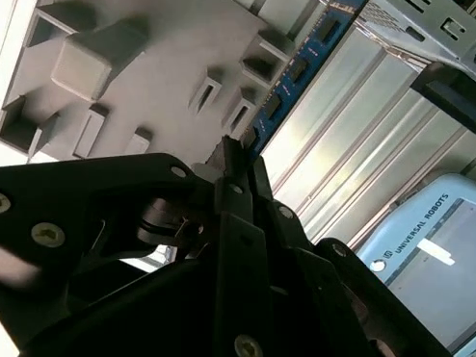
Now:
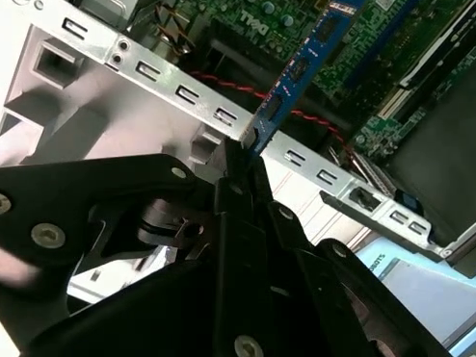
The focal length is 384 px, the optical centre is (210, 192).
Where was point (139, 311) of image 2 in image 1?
on the gripper
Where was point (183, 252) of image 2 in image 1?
on the gripper
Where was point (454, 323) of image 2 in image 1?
out of view
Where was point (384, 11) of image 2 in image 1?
out of view
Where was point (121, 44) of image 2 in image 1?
out of view
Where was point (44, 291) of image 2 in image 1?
on the gripper
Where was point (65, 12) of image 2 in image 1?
out of view
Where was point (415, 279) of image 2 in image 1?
out of view
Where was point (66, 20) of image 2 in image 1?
out of view
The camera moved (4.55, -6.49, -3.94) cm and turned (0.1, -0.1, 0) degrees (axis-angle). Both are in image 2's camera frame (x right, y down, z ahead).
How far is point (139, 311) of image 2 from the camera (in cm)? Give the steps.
Same point in image 1: it moves with the camera, so can't triangulate
Estimated depth ~ 7.2 cm
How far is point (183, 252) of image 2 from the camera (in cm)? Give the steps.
Same point in image 1: it moves with the camera, so can't triangulate
Estimated depth ~ 11.3 cm
